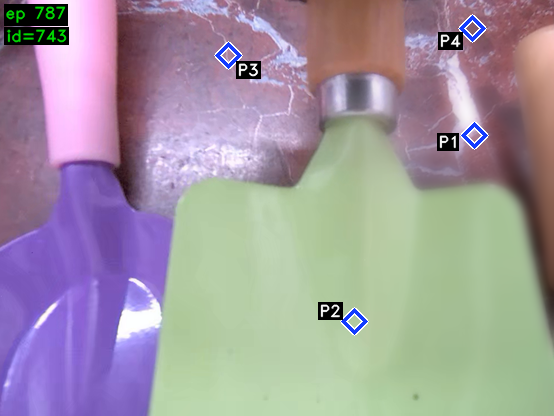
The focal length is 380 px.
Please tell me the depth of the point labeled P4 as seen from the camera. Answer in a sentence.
The point labeled P4 has a depth from the camera of 15.0 cm.
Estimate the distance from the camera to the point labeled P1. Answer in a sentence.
Relative to the camera, the point labeled P1 sits at a depth of 13.3 cm.
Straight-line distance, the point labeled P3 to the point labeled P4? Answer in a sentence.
From the point labeled P3 to the point labeled P4 it is 10.5 cm.
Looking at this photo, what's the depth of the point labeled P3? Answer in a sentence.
The estimated depth of the point labeled P3 from the camera is 15.1 cm.
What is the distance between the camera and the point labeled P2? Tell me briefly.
The depth of the point labeled P2 is 7.2 cm.
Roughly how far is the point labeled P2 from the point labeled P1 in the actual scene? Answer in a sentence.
In the real scene, the point labeled P2 and the point labeled P1 are separated by 9.8 cm, point to point.
